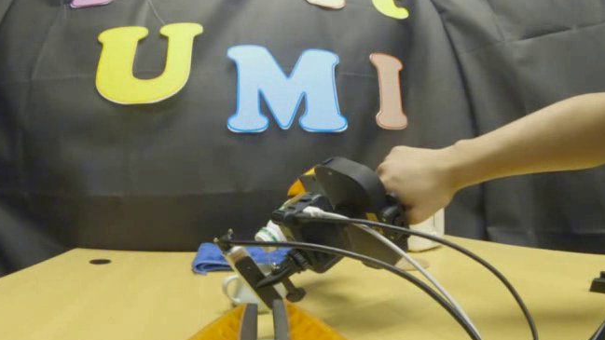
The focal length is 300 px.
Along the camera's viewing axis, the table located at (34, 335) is 0.20 m out.
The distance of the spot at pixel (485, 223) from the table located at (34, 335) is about 1.22 m.
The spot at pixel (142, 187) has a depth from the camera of 0.75 m.
